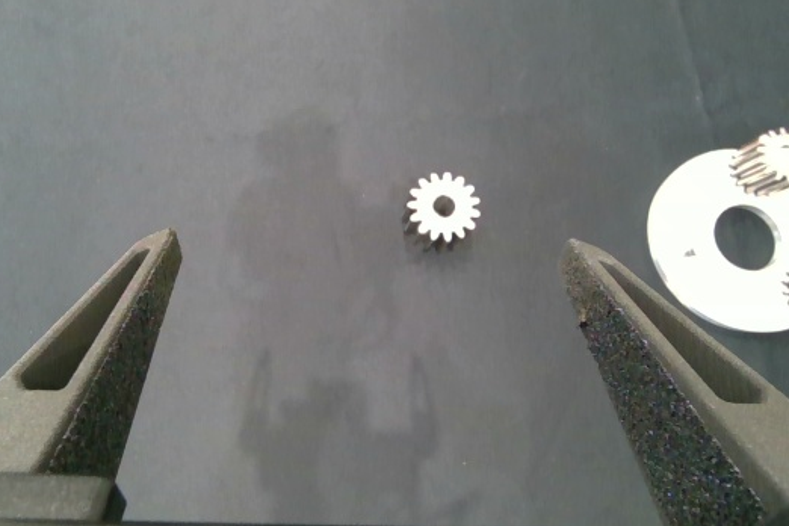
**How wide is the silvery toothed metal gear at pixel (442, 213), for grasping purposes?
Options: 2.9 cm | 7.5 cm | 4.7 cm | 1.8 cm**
4.7 cm

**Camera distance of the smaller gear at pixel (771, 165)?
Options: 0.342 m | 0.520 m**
0.342 m

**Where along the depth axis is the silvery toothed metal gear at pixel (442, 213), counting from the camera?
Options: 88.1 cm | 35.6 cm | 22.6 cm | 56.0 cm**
35.6 cm

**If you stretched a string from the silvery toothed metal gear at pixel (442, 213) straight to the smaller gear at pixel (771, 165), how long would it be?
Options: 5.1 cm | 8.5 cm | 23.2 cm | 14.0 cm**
23.2 cm

